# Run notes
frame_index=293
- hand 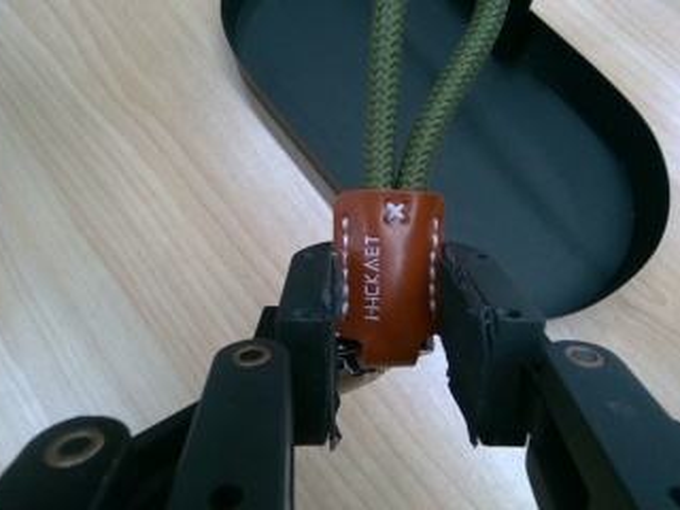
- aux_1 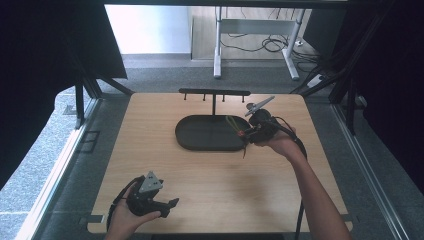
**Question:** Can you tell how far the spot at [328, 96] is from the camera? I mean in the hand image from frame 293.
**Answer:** 0.289 metres

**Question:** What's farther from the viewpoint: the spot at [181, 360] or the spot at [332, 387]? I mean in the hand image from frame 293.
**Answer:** The spot at [181, 360]

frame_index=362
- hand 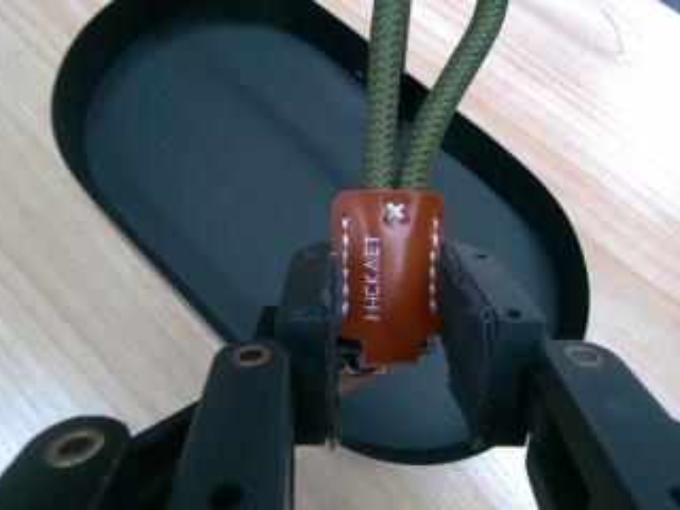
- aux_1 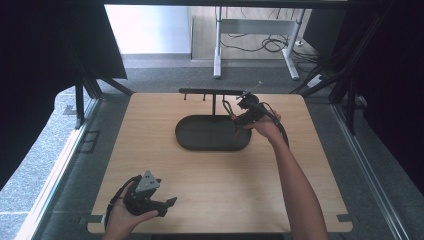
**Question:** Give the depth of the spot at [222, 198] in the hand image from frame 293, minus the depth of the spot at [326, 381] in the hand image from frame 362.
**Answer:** 0.196 metres

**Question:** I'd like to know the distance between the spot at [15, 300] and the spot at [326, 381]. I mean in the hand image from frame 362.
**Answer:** 0.233 metres

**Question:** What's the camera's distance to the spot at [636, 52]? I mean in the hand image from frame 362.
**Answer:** 0.265 metres

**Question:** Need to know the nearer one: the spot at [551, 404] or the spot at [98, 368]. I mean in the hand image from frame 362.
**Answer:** The spot at [551, 404]

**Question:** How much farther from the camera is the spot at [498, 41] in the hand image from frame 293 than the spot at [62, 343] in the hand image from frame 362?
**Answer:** 0.052 metres

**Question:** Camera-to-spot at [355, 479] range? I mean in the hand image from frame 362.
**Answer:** 0.209 metres

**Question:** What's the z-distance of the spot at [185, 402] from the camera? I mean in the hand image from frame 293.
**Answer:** 0.242 metres

